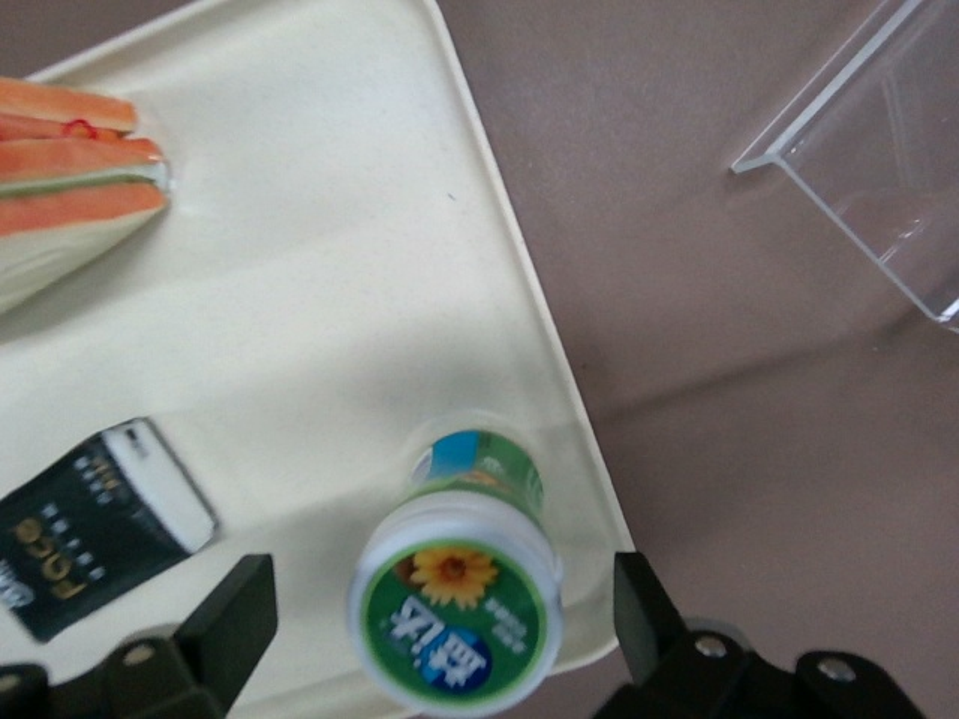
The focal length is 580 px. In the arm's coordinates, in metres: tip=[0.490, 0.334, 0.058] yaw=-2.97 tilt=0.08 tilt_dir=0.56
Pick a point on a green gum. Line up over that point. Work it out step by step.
Green gum: pixel (457, 599)
Spot straight below the gripper: (449, 558)
Gap right in the picture ~ 0.004 m
Gap up in the picture ~ -0.002 m
Picture right, in the arm's axes = (cos(yaw), sin(yaw)) = (cos(-2.97), sin(-2.97)) = (-0.985, -0.171)
Picture up, in the arm's axes = (-sin(yaw), cos(yaw)) = (0.171, -0.985)
Move = gap right * picture right + gap up * picture up = 0.004 * (-0.985, -0.171) + (-0.002) * (0.171, -0.985) = (-0.004, 0.001) m
New position = tip + move = (0.490, 0.334) + (-0.004, 0.001) = (0.486, 0.335) m
Distance to move = sqrt((-0.004)**2 + 0.001**2) = 0.004 m
Lined up already (within 0.02 m)? 0.004 < 0.02, so yes
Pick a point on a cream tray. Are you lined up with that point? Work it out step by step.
Cream tray: pixel (300, 300)
Spot straight below the gripper: (449, 558)
Gap right in the picture ~ -0.062 m
Gap up in the picture ~ 0.068 m
Picture right, in the arm's axes = (cos(yaw), sin(yaw)) = (cos(-2.97), sin(-2.97)) = (-0.985, -0.171)
Picture up, in the arm's axes = (-sin(yaw), cos(yaw)) = (0.171, -0.985)
Move = gap right * picture right + gap up * picture up = -0.062 * (-0.985, -0.171) + 0.068 * (0.171, -0.985) = (0.073, -0.056) m
New position = tip + move = (0.490, 0.334) + (0.073, -0.056) = (0.563, 0.278) m
Distance to move = sqrt(0.073**2 + (-0.056)**2) = 0.092 m
Lined up (within 0.02 m)? 0.092 >= 0.02, so no
